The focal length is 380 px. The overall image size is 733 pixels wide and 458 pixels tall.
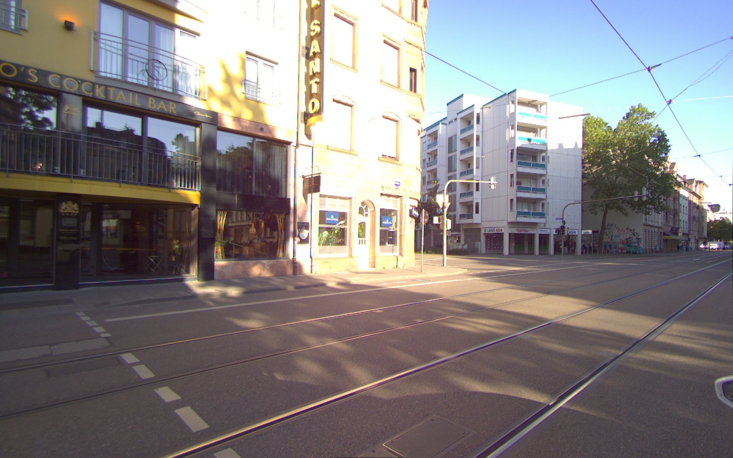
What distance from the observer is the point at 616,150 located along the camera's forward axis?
162ft

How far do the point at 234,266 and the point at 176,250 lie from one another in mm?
1857

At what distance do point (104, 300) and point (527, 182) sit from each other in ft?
149

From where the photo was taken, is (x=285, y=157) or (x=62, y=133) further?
(x=285, y=157)

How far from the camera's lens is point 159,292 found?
9.28 m

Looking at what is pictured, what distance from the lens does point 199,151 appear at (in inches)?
471

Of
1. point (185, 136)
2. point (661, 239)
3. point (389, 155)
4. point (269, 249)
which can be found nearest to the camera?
point (185, 136)

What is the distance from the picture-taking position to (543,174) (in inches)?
1758

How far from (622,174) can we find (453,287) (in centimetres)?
5019

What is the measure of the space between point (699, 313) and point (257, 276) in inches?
464

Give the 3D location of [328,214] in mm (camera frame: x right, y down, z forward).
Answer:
(-1776, -715, 16165)

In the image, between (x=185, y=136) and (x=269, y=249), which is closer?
(x=185, y=136)

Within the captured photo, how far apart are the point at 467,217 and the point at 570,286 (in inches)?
1474

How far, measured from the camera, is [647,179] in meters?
52.9

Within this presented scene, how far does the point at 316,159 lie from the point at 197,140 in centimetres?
461

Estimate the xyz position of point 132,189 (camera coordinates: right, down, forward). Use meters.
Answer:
(-6.51, -1.12, 10.35)

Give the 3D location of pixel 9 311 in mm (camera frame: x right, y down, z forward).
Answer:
(-7057, 1500, 7369)

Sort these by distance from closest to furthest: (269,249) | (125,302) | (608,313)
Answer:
(608,313)
(125,302)
(269,249)

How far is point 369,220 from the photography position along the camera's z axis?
1777cm

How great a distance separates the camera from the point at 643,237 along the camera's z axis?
5809cm

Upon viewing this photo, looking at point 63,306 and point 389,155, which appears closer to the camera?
point 63,306

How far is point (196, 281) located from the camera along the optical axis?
1138 cm

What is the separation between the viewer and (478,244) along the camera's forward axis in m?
48.3
